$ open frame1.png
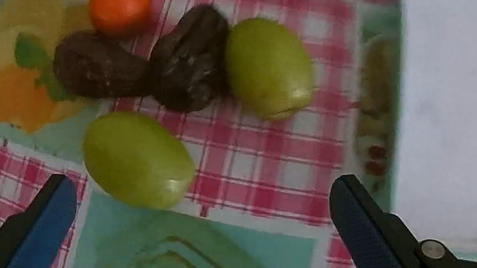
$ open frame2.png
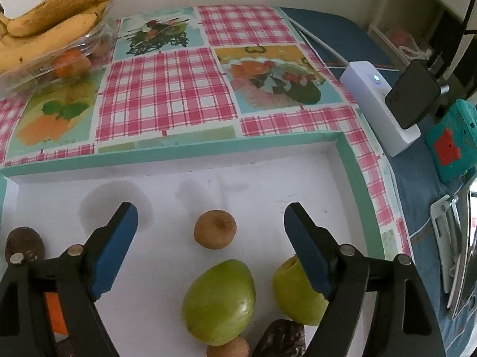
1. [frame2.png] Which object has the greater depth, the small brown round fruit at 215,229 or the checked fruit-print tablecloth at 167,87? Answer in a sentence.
Measured from the camera, the farther of the small brown round fruit at 215,229 and the checked fruit-print tablecloth at 167,87 is the checked fruit-print tablecloth.
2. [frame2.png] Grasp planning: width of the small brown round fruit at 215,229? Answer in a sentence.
Measured across, the small brown round fruit at 215,229 comes to 2.4 cm.
